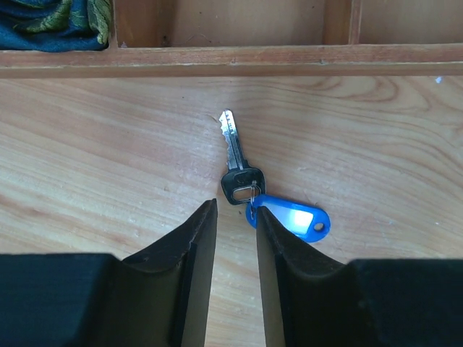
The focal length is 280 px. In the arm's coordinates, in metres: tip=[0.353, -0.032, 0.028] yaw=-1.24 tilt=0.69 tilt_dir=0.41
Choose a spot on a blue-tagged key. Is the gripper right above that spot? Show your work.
Blue-tagged key: at (241, 189)
Going straight down, the gripper lands at: (236, 204)
Error right in the picture ≈ 0.003 m
Error up in the picture ≈ 0.009 m
Picture right, in the arm's axes = (cos(yaw), sin(yaw)) = (cos(-1.24), sin(-1.24)) = (0.325, -0.946)
Picture up, in the arm's axes = (-sin(yaw), cos(yaw)) = (0.946, 0.325)
Move = error right × picture right + error up × picture up = 0.003 × (0.325, -0.946) + 0.009 × (0.946, 0.325) = (0.009, 0.000) m
Goal = tip + move = (0.353, -0.032) + (0.009, 0.000) = (0.362, -0.032) m
Distance to move = √(0.009² + 0.000²) = 0.009 m
Lined up (within 0.02 m)? 0.009 < 0.02, so yes
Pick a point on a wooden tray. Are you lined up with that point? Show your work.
Wooden tray: at (231, 58)
Going straight down, the gripper lands at: (236, 204)
Error right in the picture ≈ 0.001 m
Error up in the picture ≈ 0.068 m
Picture right, in the arm's axes = (cos(yaw), sin(yaw)) = (cos(-1.24), sin(-1.24)) = (0.325, -0.946)
Picture up, in the arm's axes = (-sin(yaw), cos(yaw)) = (0.946, 0.325)
Move = error right × picture right + error up × picture up = 0.001 × (0.325, -0.946) + 0.068 × (0.946, 0.325) = (0.065, 0.021) m
Goal = tip + move = (0.353, -0.032) + (0.065, 0.021) = (0.418, -0.011) m
Distance to move = √(0.065² + 0.021²) = 0.068 m
Lined up (within 0.02 m)? 0.068 ≥ 0.02, so no
